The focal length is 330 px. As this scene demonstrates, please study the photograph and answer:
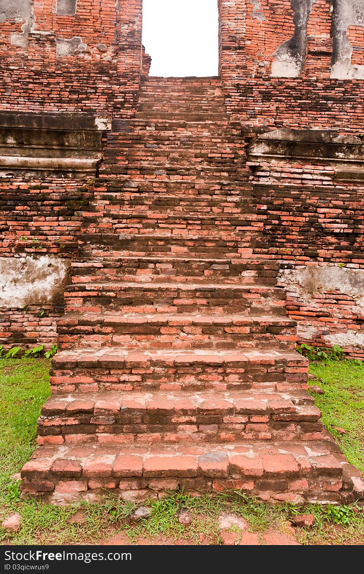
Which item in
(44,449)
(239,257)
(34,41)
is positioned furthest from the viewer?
(34,41)

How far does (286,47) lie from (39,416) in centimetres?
763

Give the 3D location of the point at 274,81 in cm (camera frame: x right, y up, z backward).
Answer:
(175, 392, -622)

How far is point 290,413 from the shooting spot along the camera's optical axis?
2.51 m

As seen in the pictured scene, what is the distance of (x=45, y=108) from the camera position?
235 inches

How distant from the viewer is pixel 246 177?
15.1 feet

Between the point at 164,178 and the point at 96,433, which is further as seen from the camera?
the point at 164,178

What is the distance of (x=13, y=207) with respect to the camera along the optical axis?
4352 millimetres

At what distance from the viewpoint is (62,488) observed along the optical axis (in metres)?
2.09

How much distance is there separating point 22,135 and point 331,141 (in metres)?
4.17

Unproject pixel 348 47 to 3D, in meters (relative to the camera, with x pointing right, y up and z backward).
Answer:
(3.26, 4.70, -6.39)

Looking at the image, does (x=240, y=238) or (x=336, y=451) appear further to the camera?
(x=240, y=238)

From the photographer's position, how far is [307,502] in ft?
7.02

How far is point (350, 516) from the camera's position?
208 cm

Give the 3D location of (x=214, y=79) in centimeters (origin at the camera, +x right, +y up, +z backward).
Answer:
(68, 434, -682)

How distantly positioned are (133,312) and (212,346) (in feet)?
2.78

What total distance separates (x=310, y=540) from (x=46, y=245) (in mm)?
4096

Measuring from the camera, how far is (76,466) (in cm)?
213

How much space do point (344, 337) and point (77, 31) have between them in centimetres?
729

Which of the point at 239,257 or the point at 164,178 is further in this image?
the point at 164,178

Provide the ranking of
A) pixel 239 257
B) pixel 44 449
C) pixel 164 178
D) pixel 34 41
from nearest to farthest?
1. pixel 44 449
2. pixel 239 257
3. pixel 164 178
4. pixel 34 41

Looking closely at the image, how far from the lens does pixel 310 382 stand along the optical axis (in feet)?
12.2

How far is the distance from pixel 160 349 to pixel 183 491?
1175 millimetres
